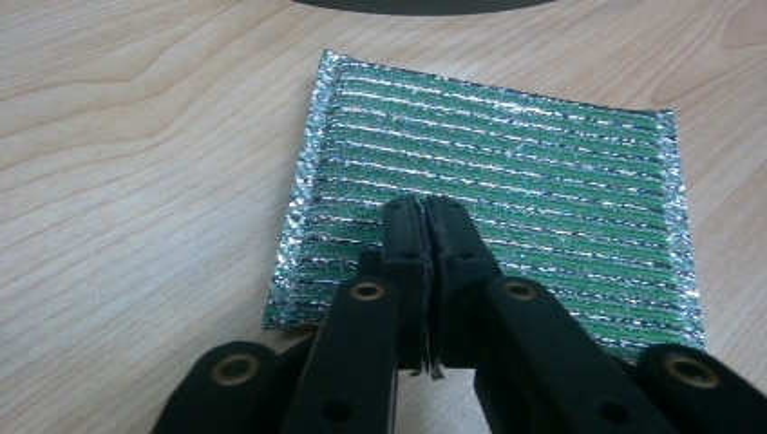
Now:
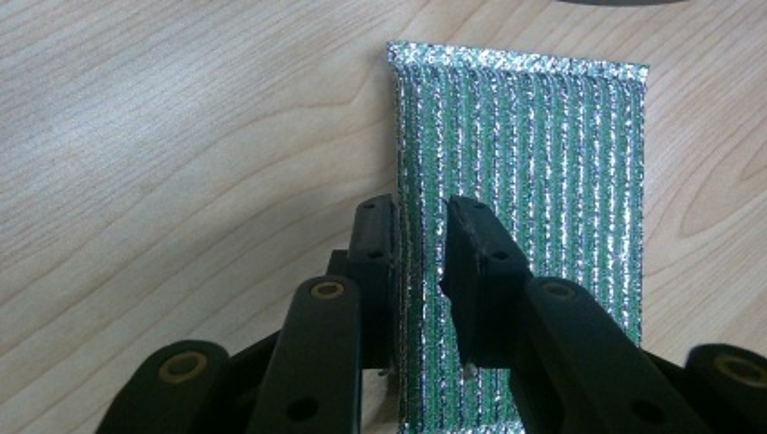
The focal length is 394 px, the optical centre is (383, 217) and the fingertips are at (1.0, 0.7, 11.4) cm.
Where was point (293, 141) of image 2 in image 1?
[69, 108]
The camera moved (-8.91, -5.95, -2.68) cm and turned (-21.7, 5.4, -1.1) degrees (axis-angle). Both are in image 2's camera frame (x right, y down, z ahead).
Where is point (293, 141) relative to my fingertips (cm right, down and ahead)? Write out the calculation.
Same point in image 1: (69, 108)
Lens distortion: small
Corrected for the turn = (69, 108) rotated by (21.7, -5.4, 1.1) degrees = (-77, -114)
Disparity in x = -77 - 293 = -370 px
Pixels from centre = -77 - 383 = -460 px
Depth = (focal length × move right - pixels from centre × move ahead) / disparity = (394 × (-8.91) - (-460) × (-2.68)) / (-370) = (-3510.54 - 1232.8) / (-370) = -4743.34 / (-370) = 12.8 cm
Right of the camera = (x - centre x) × depth / focal length = (293 - 383) × 12.8 / 394 = -2.9 cm
Down from the camera = (y - centre y) × depth / focal length = (141 - 217) × 12.8 / 394 = -2.5 cm
From the fingertips = (right, down, depth) - fingertips = (-2.9, -2.5, 12.8) - (1.0, 0.7, 11.4) = (-3.9, -3.2, 1.4) cm
Would the fingertips close on that exact spot? no
